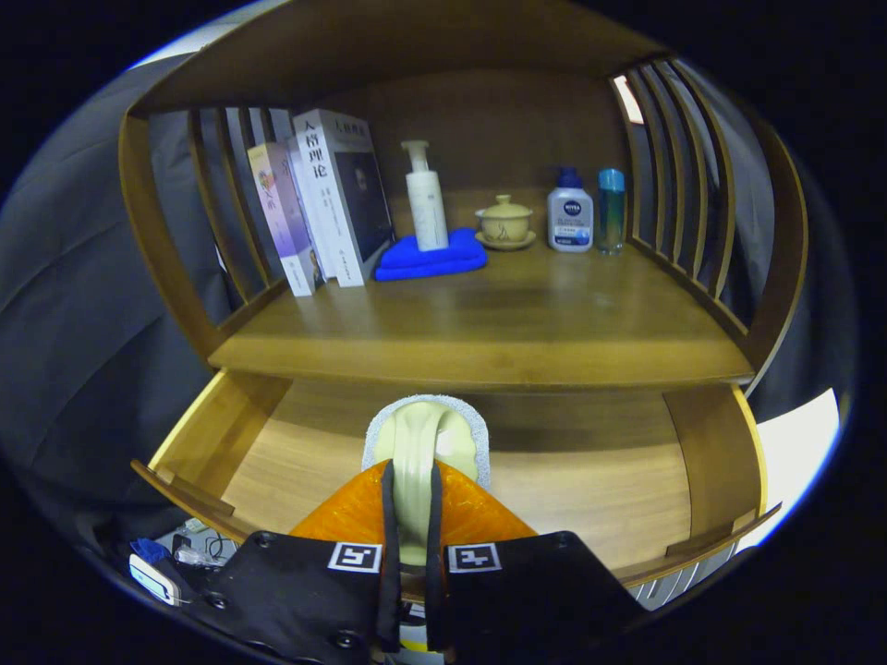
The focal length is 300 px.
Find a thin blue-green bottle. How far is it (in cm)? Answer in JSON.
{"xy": [612, 210], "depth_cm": 29.3}
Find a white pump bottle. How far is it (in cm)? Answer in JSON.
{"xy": [425, 199], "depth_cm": 34.3}
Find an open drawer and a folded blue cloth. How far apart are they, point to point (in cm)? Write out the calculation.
Open drawer: at (577, 480), depth ≈ 21.2 cm
Folded blue cloth: at (429, 259), depth ≈ 34.4 cm
Difference in the image plane ≈ 28.2 cm
Depth difference = 34.4 - 21.2 = 13.2 cm
Total distance = sqrt(difference in the image plane^2 + depth difference^2) = sqrt(28.2^2 + 13.2^2) = 31.1 cm
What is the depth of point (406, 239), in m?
0.445
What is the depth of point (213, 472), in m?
0.243
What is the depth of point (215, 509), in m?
0.205
